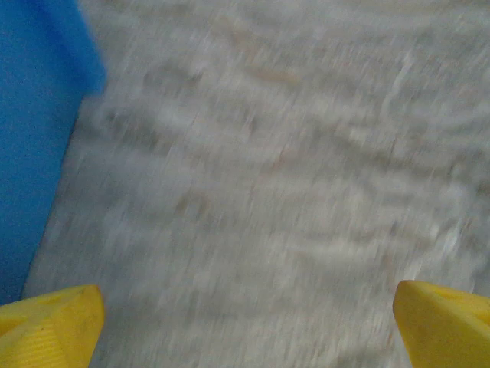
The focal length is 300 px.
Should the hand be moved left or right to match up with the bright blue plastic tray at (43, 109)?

Left, I think.

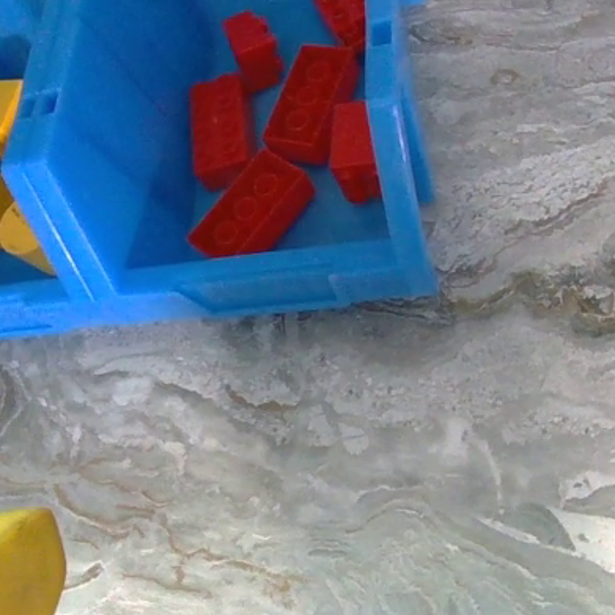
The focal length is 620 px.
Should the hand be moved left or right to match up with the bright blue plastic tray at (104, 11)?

Left, I think.

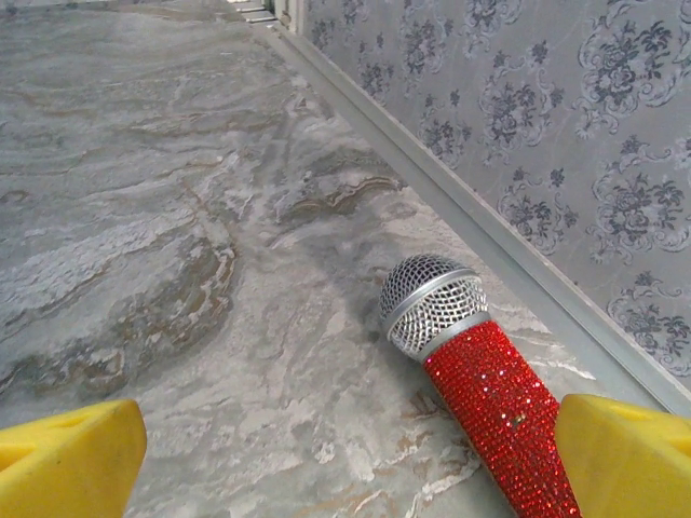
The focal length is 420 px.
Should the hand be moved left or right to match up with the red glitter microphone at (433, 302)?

Right, I think.

